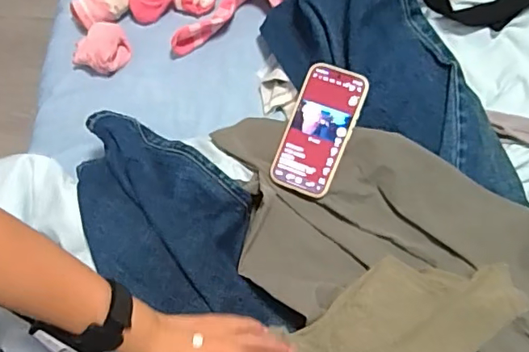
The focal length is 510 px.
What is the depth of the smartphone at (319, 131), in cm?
65.6
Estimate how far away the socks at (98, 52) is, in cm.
77.9
